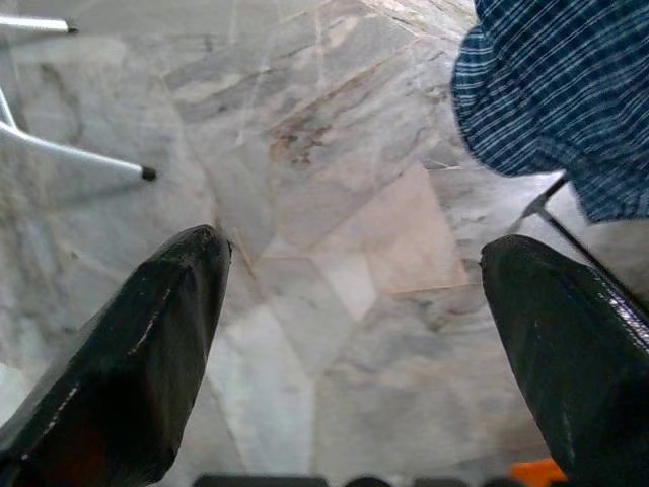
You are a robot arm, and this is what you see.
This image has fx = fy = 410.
The range from the camera to the surface at (39, 302) is 74 centimetres.
Along the camera's viewing axis, the surface at (178, 168) is 90 centimetres out.
The estimated depth of the surface at (38, 307) from the camera is 73 centimetres.
Comparing the surface at (420, 37) and the surface at (227, 172), the smaller distance from the camera belongs to the surface at (227, 172).
The z-distance from the camera to the surface at (369, 69) is 115 centimetres.
